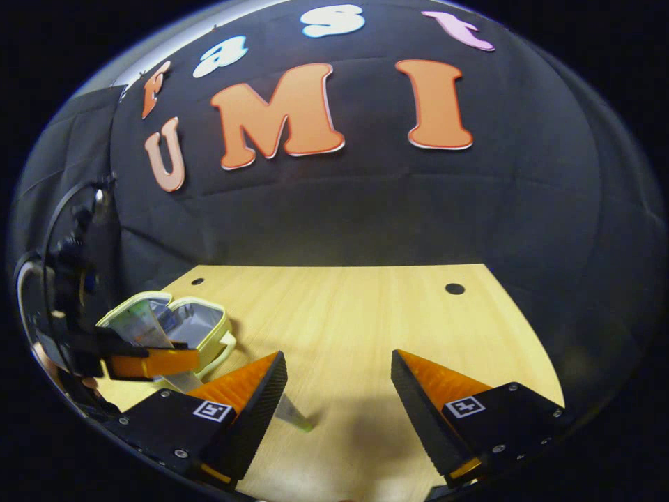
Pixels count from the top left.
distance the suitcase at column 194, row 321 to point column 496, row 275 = 90.0 cm.
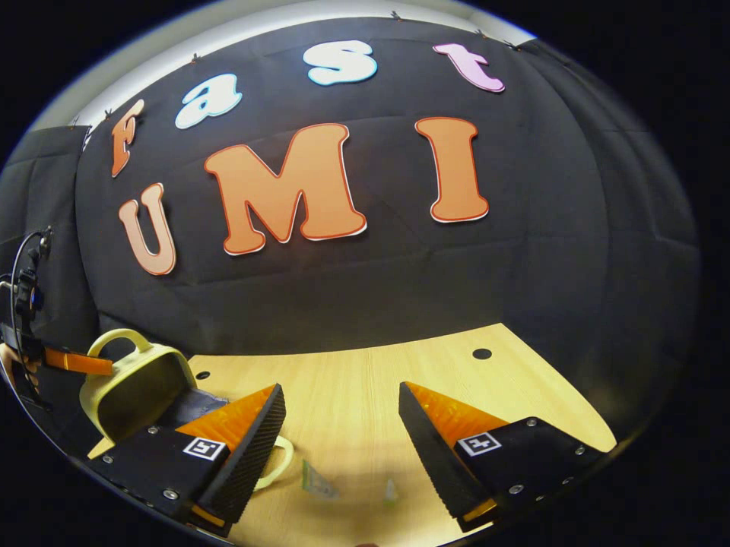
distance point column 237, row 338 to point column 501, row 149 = 97.0 cm.
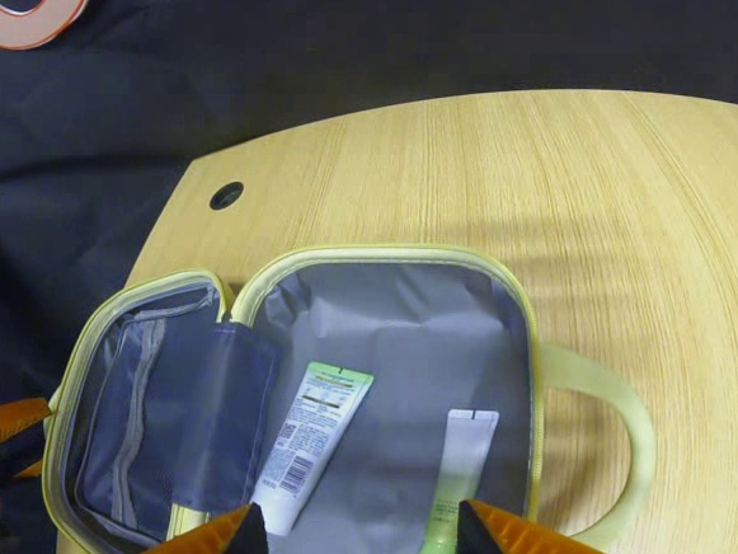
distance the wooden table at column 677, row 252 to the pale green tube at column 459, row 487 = 28.0 cm.
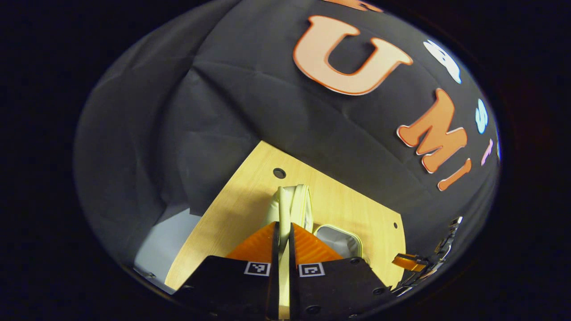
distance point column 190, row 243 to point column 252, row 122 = 57.4 cm.
